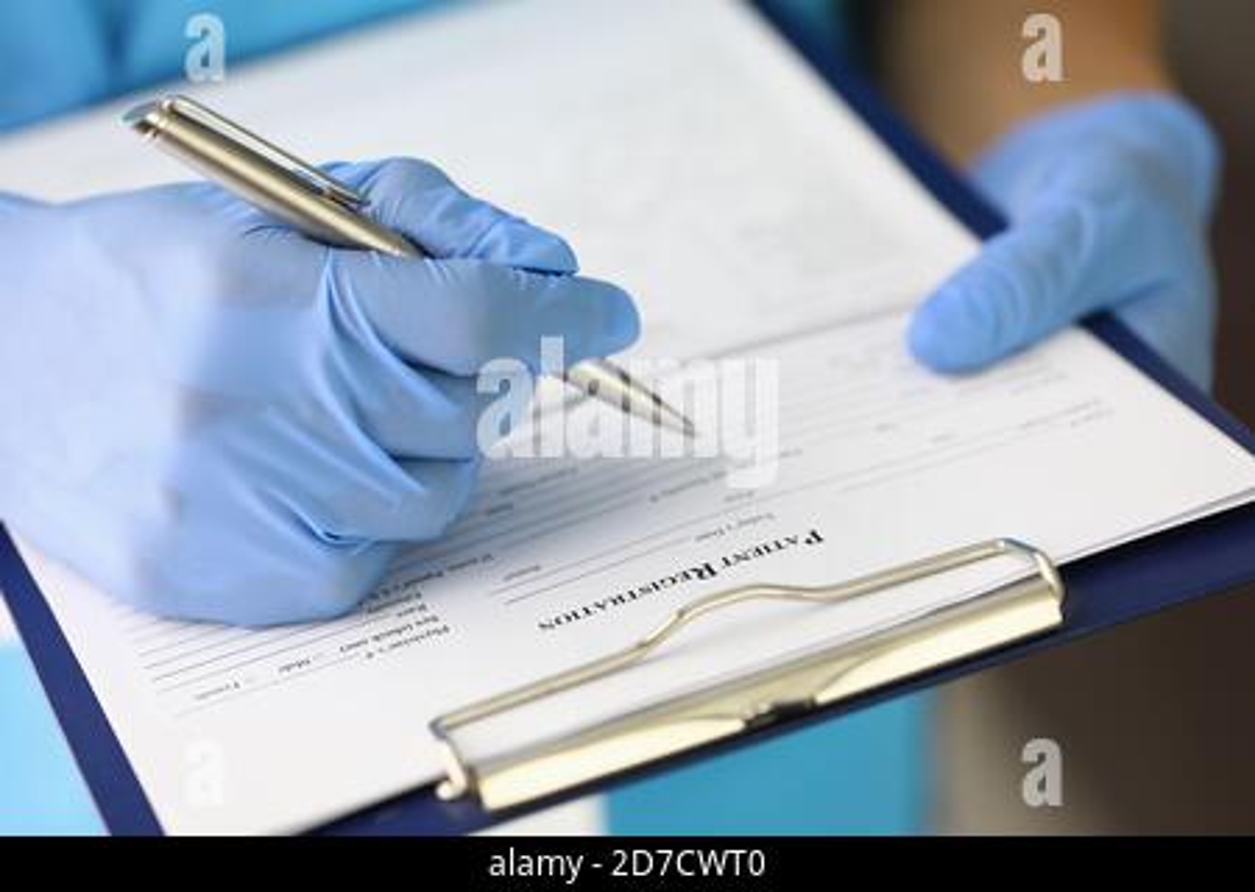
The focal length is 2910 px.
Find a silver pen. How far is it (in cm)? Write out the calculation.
Location: (336, 218)
Edges: (135, 107), (693, 430)
Span in pixels = sqrt((693 - 135)^2 + (430 - 107)^2) = 645 px
Actual span: about 11.9 cm
Distance = focal length * actual span / span in pixels = 2910 * 11.9 / 645 = 53.7 cm
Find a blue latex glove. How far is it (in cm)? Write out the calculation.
Location: (1089, 238)
Edges: (924, 360), (1214, 140)
Span in pixels = sqrt((1214 - 924)^2 + (360 - 140)^2) = 364 px
Actual span: about 8.4 cm
Distance = focal length * actual span / span in pixels = 2910 * 8.4 / 364 = 67.2 cm
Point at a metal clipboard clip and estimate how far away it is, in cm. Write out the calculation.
Location: (754, 689)
Edges: (442, 784), (1061, 583)
Span in pixels = sqrt((1061 - 442)^2 + (784 - 583)^2) = 651 px
Actual span: about 11.8 cm
Distance = focal length * actual span / span in pixels = 2910 * 11.8 / 651 = 52.7 cm
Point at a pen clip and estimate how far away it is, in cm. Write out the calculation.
Location: (269, 151)
Edges: (165, 98), (366, 204)
Span in pixels = sqrt((366 - 165)^2 + (204 - 98)^2) = 227 px
Actual span: about 4.3 cm
Distance = focal length * actual span / span in pixels = 2910 * 4.3 / 227 = 55.1 cm
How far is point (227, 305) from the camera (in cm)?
54.7
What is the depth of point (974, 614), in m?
0.54
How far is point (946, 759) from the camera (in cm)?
86.0
